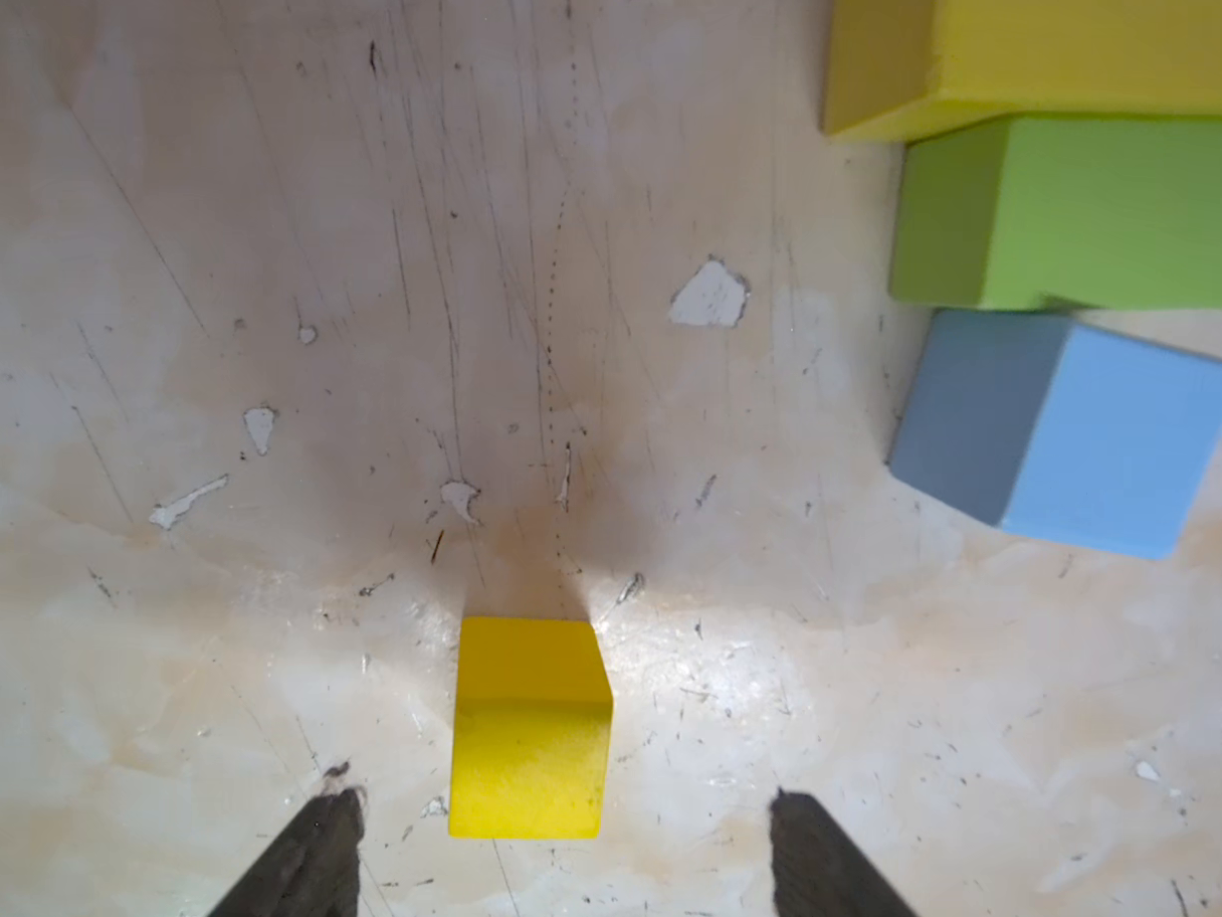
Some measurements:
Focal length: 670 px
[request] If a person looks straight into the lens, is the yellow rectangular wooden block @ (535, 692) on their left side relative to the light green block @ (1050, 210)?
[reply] no
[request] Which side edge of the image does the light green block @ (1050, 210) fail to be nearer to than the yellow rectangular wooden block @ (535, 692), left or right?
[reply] left
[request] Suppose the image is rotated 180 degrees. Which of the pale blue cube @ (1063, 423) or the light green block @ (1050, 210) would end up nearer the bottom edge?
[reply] the light green block
